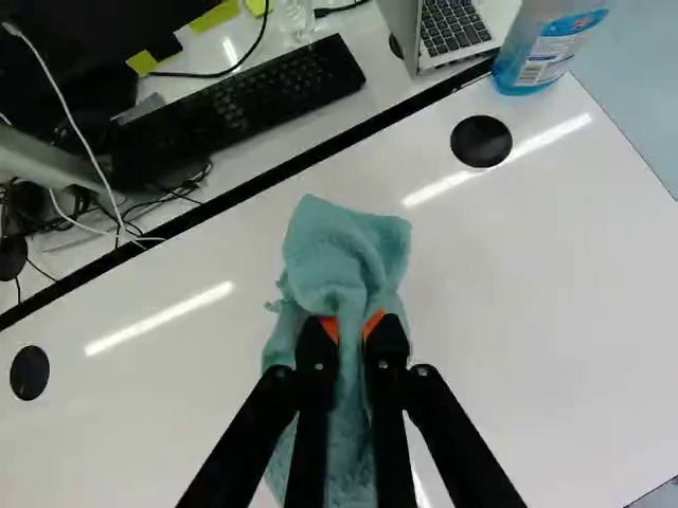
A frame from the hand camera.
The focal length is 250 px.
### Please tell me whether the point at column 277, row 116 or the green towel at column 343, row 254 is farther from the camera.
the point at column 277, row 116

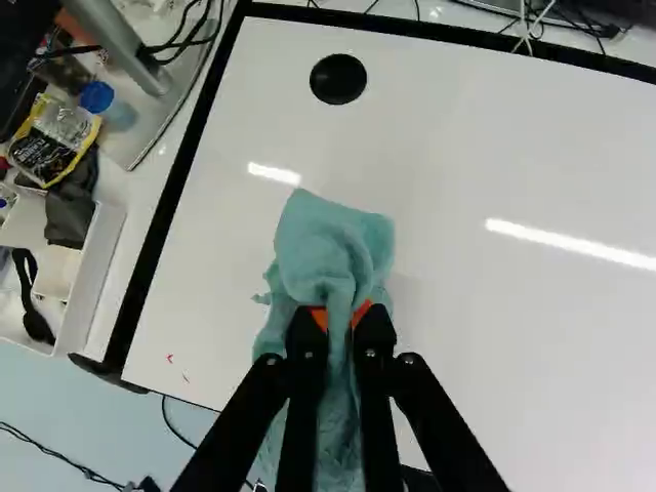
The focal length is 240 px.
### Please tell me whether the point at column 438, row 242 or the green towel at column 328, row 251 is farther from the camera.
the point at column 438, row 242

